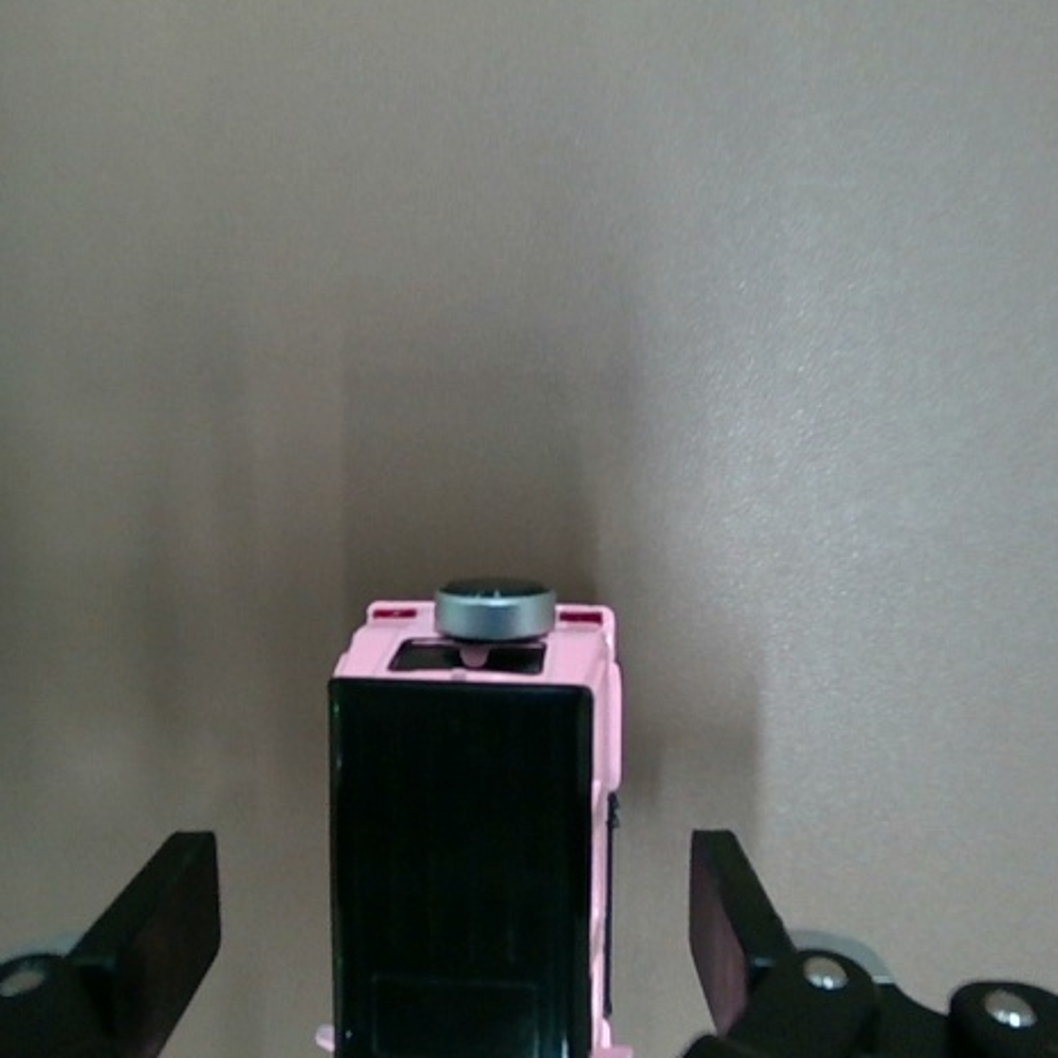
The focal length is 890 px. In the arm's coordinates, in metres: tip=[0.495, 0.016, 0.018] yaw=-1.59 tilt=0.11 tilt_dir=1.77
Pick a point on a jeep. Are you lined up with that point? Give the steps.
Jeep: pixel (469, 854)
Going straight down, the gripper lands at: (454, 855)
Offset right in the image ≈ 0.008 m
Offset up in the image ≈ 0.014 m
Image right, in the arm's axes = (cos(yaw), sin(yaw)) = (cos(-1.59), sin(-1.59)) = (-0.019, -1.000)
Image up, in the arm's axes = (-sin(yaw), cos(yaw)) = (1.000, -0.019)
Move = offset right * image right + offset up * image up = 0.008 * (-0.019, -1.000) + 0.014 * (1.000, -0.019) = (0.014, -0.008) m
Goal = tip + move = (0.495, 0.016) + (0.014, -0.008) = (0.509, 0.008) m
Length of the move = sqrt(0.014^2 + (-0.008)^2) = 0.016 m
Lined up (within 0.02 m)? 0.016 < 0.02, so yes
